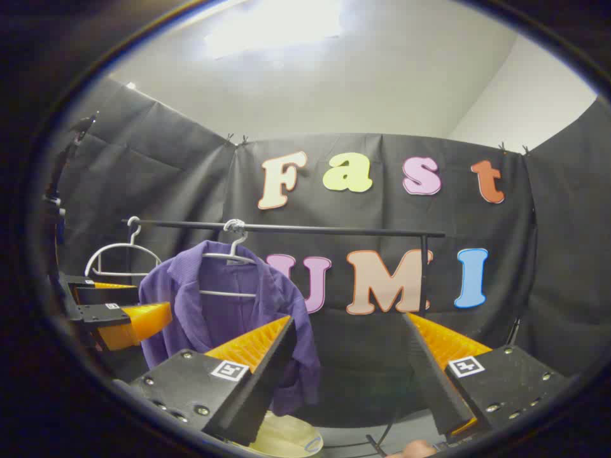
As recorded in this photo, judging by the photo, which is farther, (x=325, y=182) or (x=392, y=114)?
(x=392, y=114)

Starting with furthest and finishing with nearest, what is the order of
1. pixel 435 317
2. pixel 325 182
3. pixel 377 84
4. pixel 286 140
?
pixel 377 84, pixel 286 140, pixel 325 182, pixel 435 317

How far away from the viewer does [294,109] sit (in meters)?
1.798

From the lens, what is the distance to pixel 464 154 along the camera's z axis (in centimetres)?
74.9

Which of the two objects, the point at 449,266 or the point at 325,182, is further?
the point at 325,182

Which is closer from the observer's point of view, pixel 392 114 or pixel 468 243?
pixel 468 243

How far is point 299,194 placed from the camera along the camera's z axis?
3.190 feet

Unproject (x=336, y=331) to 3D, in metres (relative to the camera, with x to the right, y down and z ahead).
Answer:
(0.112, 0.495, 0.763)

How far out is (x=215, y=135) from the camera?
1.102 metres

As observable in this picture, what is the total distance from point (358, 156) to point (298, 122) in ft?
4.416

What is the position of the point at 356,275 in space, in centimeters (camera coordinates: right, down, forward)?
(20.0, 20.9, 77.1)

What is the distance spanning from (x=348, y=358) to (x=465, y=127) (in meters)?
2.461

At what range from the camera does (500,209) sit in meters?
0.615

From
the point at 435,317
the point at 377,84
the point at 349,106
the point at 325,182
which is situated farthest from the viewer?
the point at 349,106

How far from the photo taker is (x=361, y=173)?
89.8cm

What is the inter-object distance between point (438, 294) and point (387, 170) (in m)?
0.671

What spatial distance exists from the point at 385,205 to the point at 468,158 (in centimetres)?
57.4

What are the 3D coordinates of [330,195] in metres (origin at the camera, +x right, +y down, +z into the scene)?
(0.109, -0.174, 0.916)

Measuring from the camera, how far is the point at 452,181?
74.1 centimetres

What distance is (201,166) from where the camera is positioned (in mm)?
1003

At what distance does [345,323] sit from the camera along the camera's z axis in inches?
29.87

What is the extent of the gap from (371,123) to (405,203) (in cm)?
165.6

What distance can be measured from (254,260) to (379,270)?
0.498 meters
